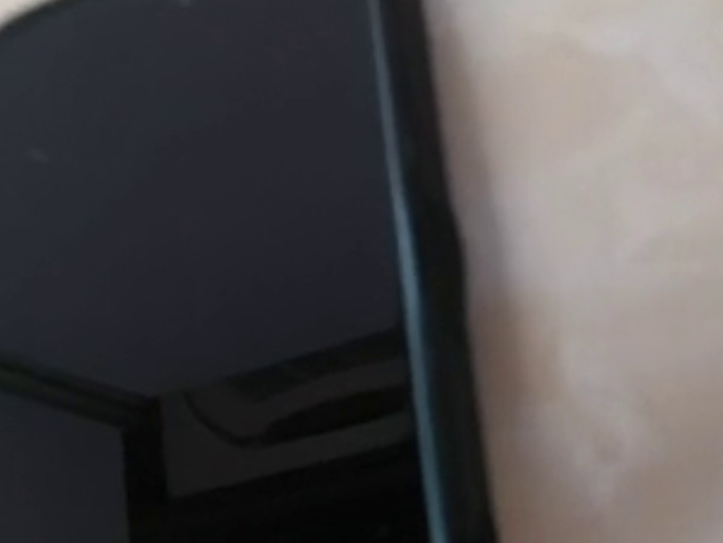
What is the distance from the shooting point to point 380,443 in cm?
13.1

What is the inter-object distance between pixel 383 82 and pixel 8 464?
69 mm

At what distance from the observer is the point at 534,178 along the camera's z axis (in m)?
0.144

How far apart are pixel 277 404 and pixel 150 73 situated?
5.1cm

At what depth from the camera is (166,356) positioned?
14.8 cm

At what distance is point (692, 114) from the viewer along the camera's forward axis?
137mm

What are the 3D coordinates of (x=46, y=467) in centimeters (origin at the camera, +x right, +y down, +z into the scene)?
(-4.0, 2.5, 15.2)

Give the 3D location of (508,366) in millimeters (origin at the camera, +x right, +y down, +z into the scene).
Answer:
(17, 11, 138)

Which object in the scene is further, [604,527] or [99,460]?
[99,460]

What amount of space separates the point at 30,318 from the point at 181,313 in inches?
0.98

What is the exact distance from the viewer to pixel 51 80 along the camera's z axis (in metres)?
0.171

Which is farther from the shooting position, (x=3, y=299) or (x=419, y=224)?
(x=3, y=299)

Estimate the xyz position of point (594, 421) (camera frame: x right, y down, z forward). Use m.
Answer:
(0.025, 0.016, 0.132)

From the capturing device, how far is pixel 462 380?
13.3 cm

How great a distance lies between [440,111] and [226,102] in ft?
0.089

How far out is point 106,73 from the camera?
16.6 cm

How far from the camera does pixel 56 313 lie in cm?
15.8

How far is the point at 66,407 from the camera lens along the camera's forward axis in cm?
15.3

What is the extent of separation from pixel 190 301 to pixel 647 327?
55 millimetres

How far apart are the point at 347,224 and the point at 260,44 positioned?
0.029m

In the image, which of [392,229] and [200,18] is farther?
[200,18]
